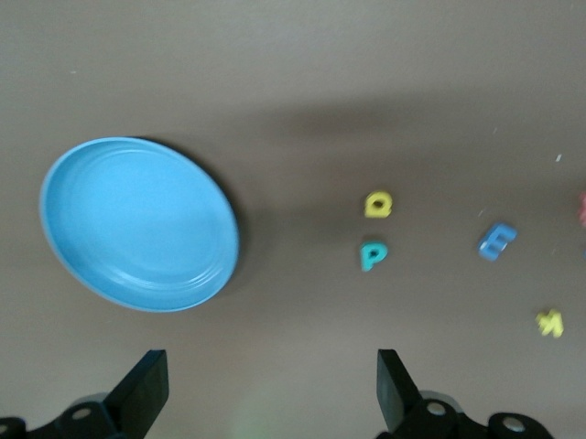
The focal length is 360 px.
(1) What vertical jog, in the gripper's own frame, puts the fingertips in line with the blue plate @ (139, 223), in centimetres?
Solution: up by 4.4
(2) Can you see if the blue plate is left of the fingertips?
Solution: yes
(3) Compute the distance along the gripper's forward axis from the finger tips to the blue plate. Answer in centimetres. Leave out the unit.
Solution: 21.3
